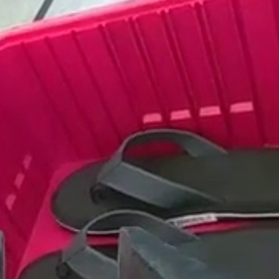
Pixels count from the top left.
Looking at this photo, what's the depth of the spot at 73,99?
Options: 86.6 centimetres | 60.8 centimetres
60.8 centimetres
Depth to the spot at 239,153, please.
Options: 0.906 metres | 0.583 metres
0.583 metres
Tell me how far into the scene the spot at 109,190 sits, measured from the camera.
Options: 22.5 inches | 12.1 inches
22.5 inches
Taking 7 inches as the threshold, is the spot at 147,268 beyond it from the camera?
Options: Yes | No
No
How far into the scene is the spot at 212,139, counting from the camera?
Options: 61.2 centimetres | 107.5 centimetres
61.2 centimetres
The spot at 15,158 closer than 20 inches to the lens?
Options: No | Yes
No
